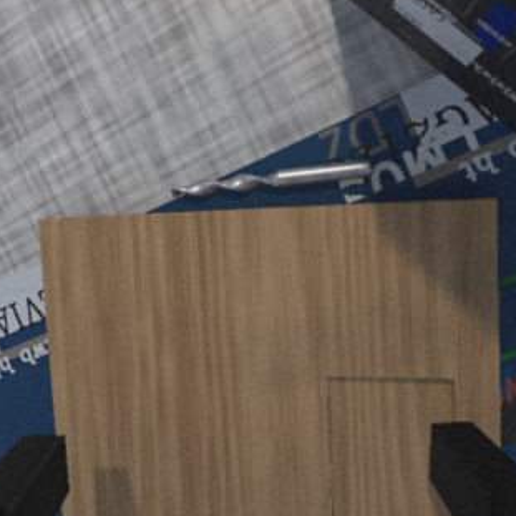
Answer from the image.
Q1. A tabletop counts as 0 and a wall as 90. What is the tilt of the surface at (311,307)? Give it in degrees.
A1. 0 degrees

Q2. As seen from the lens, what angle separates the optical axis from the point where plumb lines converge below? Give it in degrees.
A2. 12 degrees

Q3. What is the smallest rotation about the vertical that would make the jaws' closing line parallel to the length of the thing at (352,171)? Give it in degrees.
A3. 5 degrees

